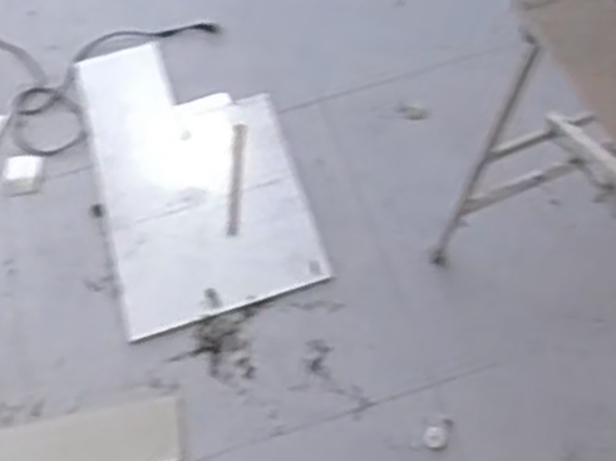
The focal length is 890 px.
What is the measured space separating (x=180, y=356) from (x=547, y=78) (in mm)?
883

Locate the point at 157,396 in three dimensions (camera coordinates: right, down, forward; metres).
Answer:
(-0.288, 0.318, 1.733)

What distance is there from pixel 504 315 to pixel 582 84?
0.68m

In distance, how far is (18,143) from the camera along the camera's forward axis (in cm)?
206.5

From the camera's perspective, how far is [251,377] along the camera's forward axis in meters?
1.73

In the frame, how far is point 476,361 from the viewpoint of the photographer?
1.64 m

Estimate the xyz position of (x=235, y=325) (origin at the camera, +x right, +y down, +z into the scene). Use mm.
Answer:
(-144, 187, 1778)

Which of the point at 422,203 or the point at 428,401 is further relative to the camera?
the point at 422,203

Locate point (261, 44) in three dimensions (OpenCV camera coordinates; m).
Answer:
(-0.109, -0.439, 2.085)

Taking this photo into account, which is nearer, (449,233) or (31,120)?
(449,233)

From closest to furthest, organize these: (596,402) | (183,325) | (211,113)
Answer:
(596,402) < (183,325) < (211,113)

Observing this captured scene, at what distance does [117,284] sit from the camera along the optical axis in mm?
1857

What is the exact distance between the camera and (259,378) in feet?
5.65

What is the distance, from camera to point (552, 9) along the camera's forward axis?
1.09 meters

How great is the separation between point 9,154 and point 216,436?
2.780ft

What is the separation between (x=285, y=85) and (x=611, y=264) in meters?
0.84

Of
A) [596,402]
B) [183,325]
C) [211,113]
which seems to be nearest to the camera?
[596,402]

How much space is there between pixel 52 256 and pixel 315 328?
1.963 feet

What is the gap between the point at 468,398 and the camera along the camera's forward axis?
1.61 metres

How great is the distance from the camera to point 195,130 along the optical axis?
79.60 inches

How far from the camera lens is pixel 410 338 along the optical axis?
170.2cm

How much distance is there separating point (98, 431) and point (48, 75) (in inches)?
36.30

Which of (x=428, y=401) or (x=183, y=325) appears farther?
(x=183, y=325)
